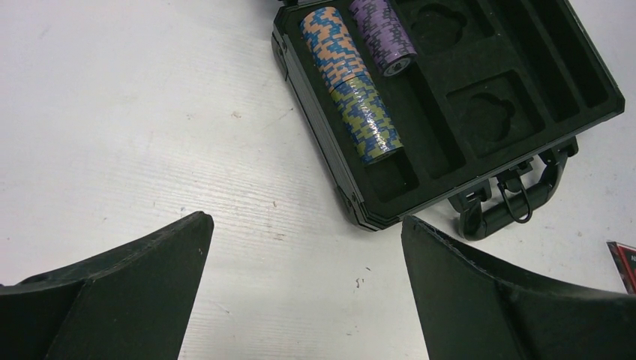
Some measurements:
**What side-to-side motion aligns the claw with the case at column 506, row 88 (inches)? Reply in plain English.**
In the left-right direction, the case at column 506, row 88 is displaced from the claw by 7.8 inches to the right.

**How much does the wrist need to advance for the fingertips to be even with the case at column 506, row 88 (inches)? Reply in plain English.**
The case at column 506, row 88 lies ahead of the gripper tips, along the gripper axis, by 8.1 inches.

